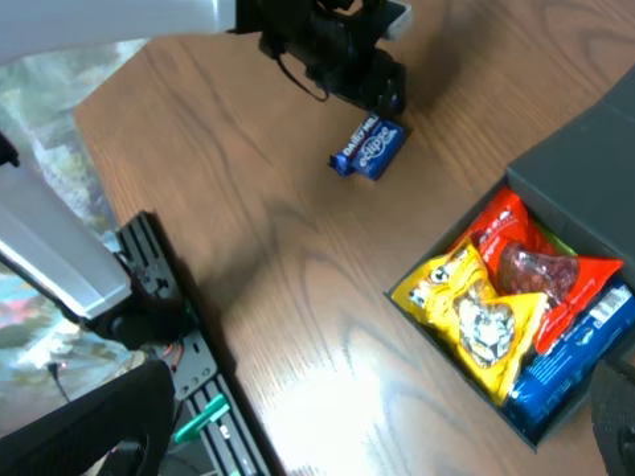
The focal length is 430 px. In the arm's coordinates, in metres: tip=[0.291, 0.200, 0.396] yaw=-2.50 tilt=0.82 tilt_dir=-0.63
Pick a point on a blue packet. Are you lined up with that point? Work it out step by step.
Blue packet: at (557, 370)
Going straight down, the gripper lands at: (486, 391)
Gap right in the image ≈ 0.066 m
Gap up in the image ≈ 0.018 m
Image right, in the arm's axes = (cos(yaw), sin(yaw)) = (cos(-2.50), sin(-2.50)) = (-0.801, -0.598)
Image up, in the arm's axes = (-sin(yaw), cos(yaw)) = (0.598, -0.801)
Move = gap right × image right + gap up × image up = 0.066 × (-0.801, -0.598) + 0.018 × (0.598, -0.801) = (-0.042, -0.054) m
New position = tip + move = (0.291, 0.200) + (-0.042, -0.054) = (0.249, 0.146) m
Length of the move = √((-0.042)² + (-0.054)²) = 0.068 m
Lined up (within 0.02 m)? 0.068 ≥ 0.02, so no
